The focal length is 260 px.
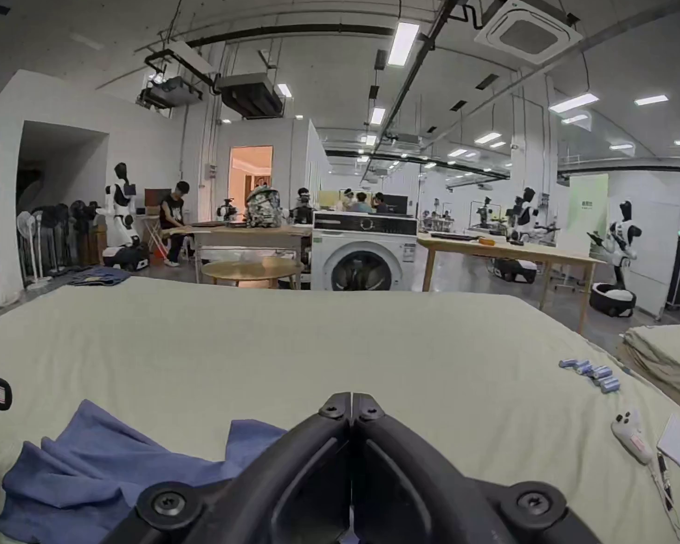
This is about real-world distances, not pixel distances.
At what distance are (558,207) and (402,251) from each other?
6335 mm

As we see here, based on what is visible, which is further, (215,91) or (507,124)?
(507,124)

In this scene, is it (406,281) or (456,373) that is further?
(406,281)

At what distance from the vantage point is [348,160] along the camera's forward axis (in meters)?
7.909

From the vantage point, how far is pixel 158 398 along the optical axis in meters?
0.349

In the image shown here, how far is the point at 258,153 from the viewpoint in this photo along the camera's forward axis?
6.093 metres

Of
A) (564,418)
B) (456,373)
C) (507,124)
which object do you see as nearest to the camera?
(564,418)

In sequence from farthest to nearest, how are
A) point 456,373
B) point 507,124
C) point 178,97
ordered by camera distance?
point 507,124 → point 178,97 → point 456,373

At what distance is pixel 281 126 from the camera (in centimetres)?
573.5

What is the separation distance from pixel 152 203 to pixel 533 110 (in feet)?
29.453

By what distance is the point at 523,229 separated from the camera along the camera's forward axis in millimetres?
3545

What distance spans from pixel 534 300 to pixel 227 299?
3712mm

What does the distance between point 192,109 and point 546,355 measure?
720.1 cm

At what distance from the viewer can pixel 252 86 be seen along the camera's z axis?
4.198 m

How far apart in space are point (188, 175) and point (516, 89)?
8.349 meters

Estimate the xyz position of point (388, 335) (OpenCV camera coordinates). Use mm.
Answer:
(122, 160, 648)

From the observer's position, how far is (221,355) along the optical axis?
0.510 m

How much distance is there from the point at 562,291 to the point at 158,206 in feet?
24.752

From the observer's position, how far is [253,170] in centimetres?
636.3

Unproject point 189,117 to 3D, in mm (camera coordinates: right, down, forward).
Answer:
(-3585, -3654, 4918)

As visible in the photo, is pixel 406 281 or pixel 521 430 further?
pixel 406 281

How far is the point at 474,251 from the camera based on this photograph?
1446 millimetres

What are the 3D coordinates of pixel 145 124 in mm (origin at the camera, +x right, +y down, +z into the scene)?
(-4116, -3113, 4006)
